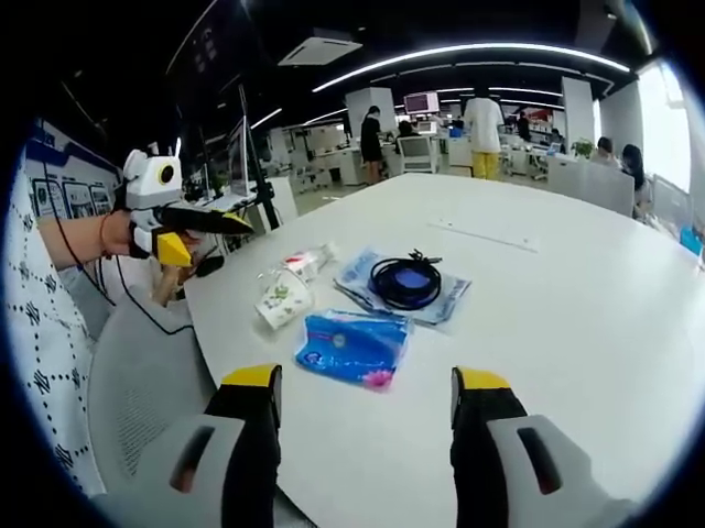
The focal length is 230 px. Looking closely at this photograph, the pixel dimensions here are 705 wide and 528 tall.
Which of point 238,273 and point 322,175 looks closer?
point 238,273

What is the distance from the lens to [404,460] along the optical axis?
0.531 ft

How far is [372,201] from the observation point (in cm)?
81.6

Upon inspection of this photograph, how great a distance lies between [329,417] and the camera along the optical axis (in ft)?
0.70

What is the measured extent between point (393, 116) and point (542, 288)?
5599mm

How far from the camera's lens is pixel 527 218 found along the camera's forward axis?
0.53 m

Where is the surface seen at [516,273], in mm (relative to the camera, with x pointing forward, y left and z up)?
(358, -280, -10)

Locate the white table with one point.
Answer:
(573,297)

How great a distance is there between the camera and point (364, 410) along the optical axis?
0.22 meters

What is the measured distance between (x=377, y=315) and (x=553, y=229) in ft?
1.75

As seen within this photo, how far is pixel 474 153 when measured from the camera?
216.4 cm

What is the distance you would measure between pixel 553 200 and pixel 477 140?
1874 mm

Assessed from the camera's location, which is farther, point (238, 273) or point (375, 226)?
point (375, 226)

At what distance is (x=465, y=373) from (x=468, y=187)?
90.5 cm

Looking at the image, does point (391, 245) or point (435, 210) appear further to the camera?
point (435, 210)

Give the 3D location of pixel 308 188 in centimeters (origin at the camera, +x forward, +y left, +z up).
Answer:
(467.4, 114.1, 169.5)

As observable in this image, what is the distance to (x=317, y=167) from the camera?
476.3cm

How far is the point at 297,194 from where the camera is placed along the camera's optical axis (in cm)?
450.9
